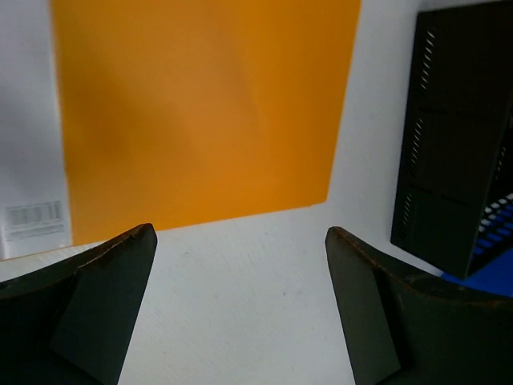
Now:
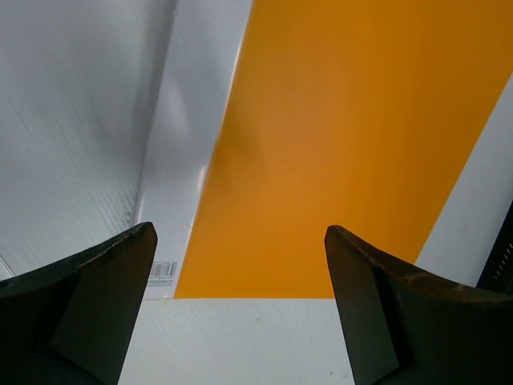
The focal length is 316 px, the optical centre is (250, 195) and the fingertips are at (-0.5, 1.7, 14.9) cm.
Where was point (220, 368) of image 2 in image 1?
[163, 316]
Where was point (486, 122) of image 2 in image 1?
out of view
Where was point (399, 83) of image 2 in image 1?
out of view
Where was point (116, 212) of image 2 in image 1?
out of view
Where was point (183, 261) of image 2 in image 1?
[69, 200]
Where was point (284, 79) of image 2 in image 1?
out of view
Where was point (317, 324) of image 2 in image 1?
[254, 245]
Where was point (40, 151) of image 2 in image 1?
out of view
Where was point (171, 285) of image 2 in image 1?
[64, 231]
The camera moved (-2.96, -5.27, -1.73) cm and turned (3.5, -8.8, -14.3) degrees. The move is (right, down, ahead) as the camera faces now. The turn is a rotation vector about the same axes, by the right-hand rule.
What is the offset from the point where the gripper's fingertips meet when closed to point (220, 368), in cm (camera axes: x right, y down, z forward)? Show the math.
In image 1: (163, 316)
Lens distortion: small
With the camera's turn undone = (163, 316) rotated by (-3.5, 8.8, 14.3) degrees = (183, 314)
Disparity in y = 314 − 368 = -54 px
Pixels from centre = 314 − 195 = 119 px
Depth = (focal length × move down − pixels from centre × move ahead) / disparity = (316 × (-5.27) − 119 × (-1.73)) / (-54) = (-1665.32 − (-205.87)) / (-54) = -1459.45 / (-54) = 27.0 cm
Right of the camera = (x − centre x) × depth / focal length = (220 − 250) × 27.0 / 316 = -2.6 cm
Down from the camera = (y − centre y) × depth / focal length = (368 − 195) × 27.0 / 316 = 14.8 cm
From the fingertips = (right, down, depth) − fingertips = (-2.6, 14.8, 27.0) − (-0.5, 1.7, 14.9) = (-2.1, 13.1, 12.1) cm
Would closing now pinch that exact spot? no
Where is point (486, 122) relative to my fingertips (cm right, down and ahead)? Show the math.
In image 1: out of view, so can't triangulate
Estimated depth ≈ 24.8 cm
Right of the camera ≈ 18.9 cm
Down from the camera ≈ -5.8 cm
From the fingertips = (right, down, depth) − fingertips = (18.9, -5.8, 24.8) − (-0.5, 1.7, 14.9) = (19.4, -7.5, 9.9) cm
Would closing now pinch that exact spot? no
